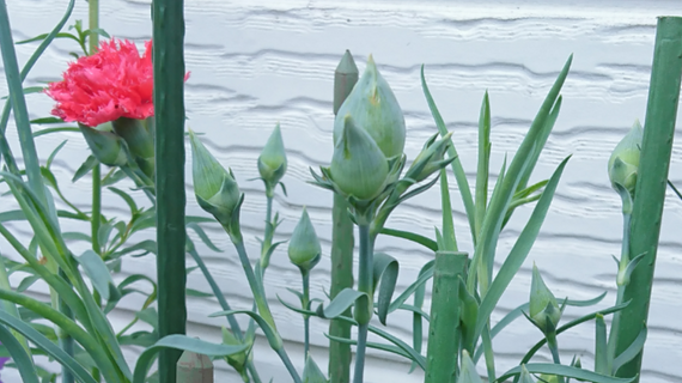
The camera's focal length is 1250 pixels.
Q1. Estimate the distance from the camera to the pink carnation flower at (107,85).
A1. 536 mm

Q2. need distance the pink carnation flower at (107,85) to the green plastic stake at (168,168)
A2. 61 mm

Q3. Which of the green plastic stake at (168,168) and pixel (570,149) is the camera farther from?
A3. pixel (570,149)

Q4. Does pixel (586,177) lie beyond 300 mm of the camera? Reply YES or NO.
A4. YES

Q5. Tell me if pixel (448,25) is nearer to the camera than 1000 mm. Reply YES or NO.
A5. YES

